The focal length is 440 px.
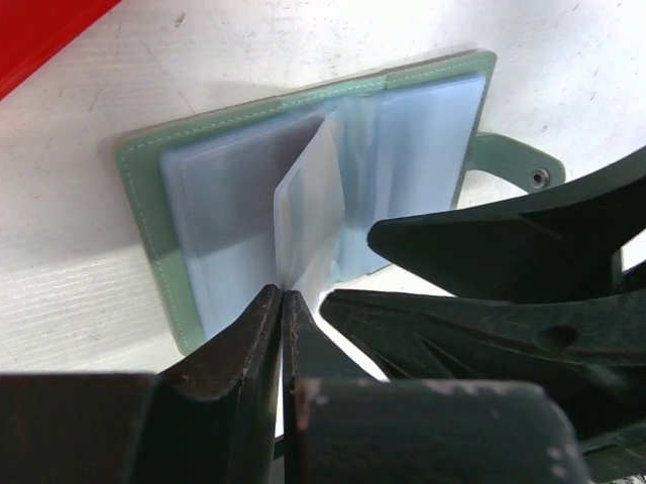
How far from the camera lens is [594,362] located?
0.342 ft

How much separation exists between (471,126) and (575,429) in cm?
14.2

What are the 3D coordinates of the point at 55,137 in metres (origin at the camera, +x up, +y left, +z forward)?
(0.030, 0.076, 0.119)

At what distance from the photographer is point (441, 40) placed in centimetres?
17.7

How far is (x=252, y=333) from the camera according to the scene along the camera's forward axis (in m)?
0.10

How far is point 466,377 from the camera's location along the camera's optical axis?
5.56 inches

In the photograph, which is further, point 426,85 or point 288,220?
point 426,85

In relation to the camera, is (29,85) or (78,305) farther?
(78,305)

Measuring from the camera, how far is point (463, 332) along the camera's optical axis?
0.13m

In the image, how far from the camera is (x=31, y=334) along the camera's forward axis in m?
0.15

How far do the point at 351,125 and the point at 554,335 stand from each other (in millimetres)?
105

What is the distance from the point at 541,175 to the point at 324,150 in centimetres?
11.0

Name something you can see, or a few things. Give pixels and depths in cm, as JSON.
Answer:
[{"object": "holder", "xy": [136, 161], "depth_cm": 13.6}]

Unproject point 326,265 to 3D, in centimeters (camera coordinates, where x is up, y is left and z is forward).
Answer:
(-1.1, -0.1, 19.4)

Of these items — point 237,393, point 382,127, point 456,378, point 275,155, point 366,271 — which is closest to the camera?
point 237,393

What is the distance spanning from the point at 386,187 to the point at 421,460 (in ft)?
0.60

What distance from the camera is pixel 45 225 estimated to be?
131 mm

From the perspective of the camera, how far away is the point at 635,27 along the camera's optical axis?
247 mm
